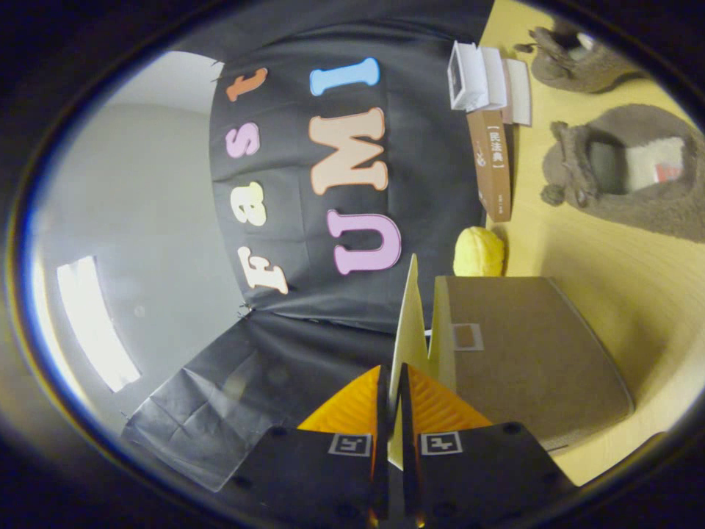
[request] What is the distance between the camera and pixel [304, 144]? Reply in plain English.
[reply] Roughly 35.9 inches from the viewpoint.
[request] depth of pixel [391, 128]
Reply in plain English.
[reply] That's 29.8 inches.
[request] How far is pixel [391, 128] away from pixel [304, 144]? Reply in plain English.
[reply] The distance is about 15.1 inches.
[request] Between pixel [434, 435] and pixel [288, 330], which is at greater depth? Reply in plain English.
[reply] That would be pixel [288, 330].
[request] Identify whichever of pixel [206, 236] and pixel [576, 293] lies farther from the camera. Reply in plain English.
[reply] The more distant is pixel [206, 236].
